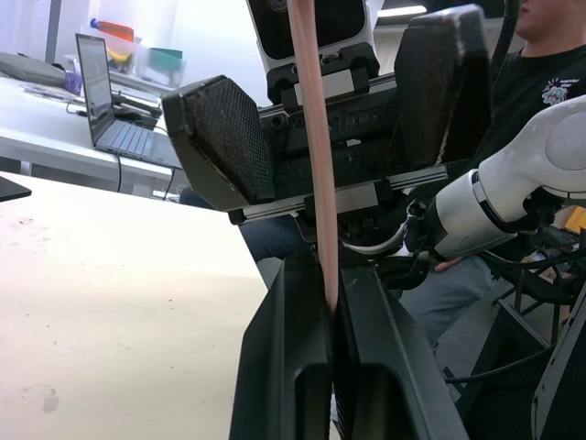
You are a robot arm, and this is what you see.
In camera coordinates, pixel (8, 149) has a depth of 73.4 cm.
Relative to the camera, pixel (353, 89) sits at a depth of 12.7 cm.
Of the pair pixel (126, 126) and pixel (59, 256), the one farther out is pixel (126, 126).
